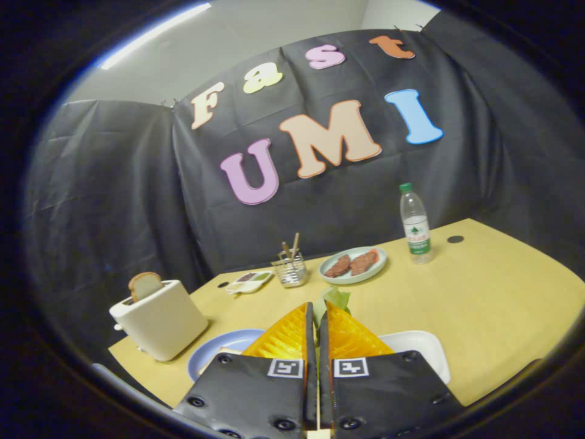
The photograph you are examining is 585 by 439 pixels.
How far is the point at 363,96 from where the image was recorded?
72.5 centimetres

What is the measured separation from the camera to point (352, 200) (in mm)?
846

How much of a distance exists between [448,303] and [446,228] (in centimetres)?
46.2

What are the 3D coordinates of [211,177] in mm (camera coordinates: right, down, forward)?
(-488, -283, 1100)

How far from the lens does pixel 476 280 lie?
264 millimetres

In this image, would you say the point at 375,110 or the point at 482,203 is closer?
the point at 482,203

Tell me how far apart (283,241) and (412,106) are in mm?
984

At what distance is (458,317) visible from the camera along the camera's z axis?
20.8cm

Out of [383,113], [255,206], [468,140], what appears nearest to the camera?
[468,140]

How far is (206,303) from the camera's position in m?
0.65

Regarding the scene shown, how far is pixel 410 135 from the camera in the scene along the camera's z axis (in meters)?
0.68

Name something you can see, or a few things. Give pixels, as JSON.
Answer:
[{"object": "leafy greens", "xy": [336, 299]}]

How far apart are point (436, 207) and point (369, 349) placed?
0.80m

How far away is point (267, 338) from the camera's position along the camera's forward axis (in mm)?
92

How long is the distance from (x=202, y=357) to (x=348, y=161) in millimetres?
928

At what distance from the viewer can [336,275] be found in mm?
561

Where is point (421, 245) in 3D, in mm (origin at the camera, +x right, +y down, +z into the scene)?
(327, 75, 431)

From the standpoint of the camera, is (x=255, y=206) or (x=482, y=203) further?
(x=255, y=206)
